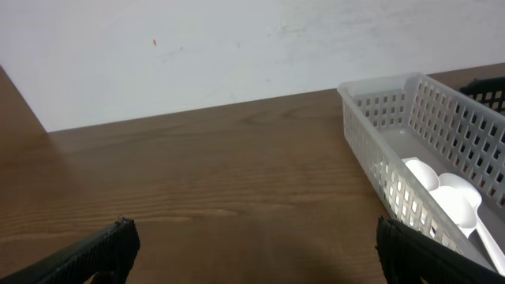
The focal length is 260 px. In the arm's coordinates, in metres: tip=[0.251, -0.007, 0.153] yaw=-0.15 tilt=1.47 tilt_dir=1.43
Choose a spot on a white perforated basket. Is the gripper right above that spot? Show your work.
White perforated basket: pixel (411, 118)
Spot straight below the gripper: below the image
Error right in the image ~ 0.232 m
Error up in the image ~ 0.299 m
Image right, in the arm's axes = (cos(yaw), sin(yaw)) = (cos(-0.15), sin(-0.15)) = (0.989, -0.149)
Image up, in the arm's axes = (-sin(yaw), cos(yaw)) = (0.149, 0.989)
Move = error right * image right + error up * image up = 0.232 * (0.989, -0.149) + 0.299 * (0.149, 0.989) = (0.274, 0.261) m
Goal = tip + move = (0.251, -0.007) + (0.274, 0.261) = (0.525, 0.254) m
Distance to move = sqrt(0.274**2 + 0.261**2) = 0.378 m
Lined up (within 0.02 m)? 0.378 >= 0.02, so no
